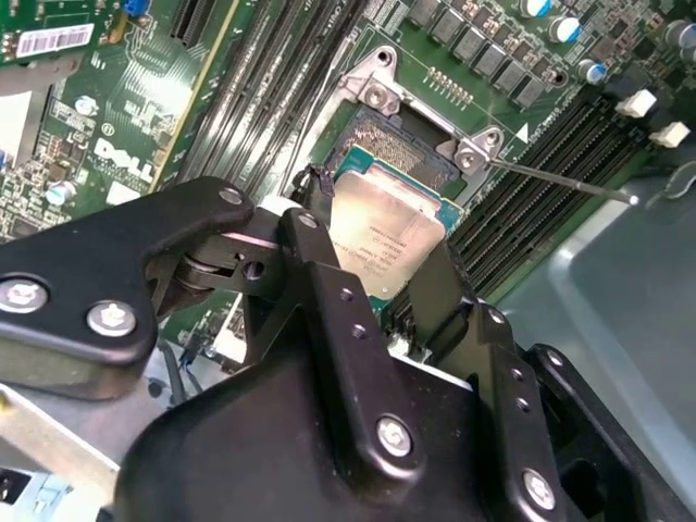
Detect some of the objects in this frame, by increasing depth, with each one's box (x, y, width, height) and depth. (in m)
- blue cylindrical capacitor: [549, 15, 33, 29]; 0.152 m
- white plastic connector: [616, 89, 41, 30]; 0.155 m
- blue cylindrical capacitor: [577, 59, 30, 26]; 0.159 m
- white plastic connector: [649, 122, 42, 26]; 0.161 m
- green motherboard: [0, 0, 696, 346]; 0.176 m
- green circuit board: [0, 0, 696, 344]; 0.183 m

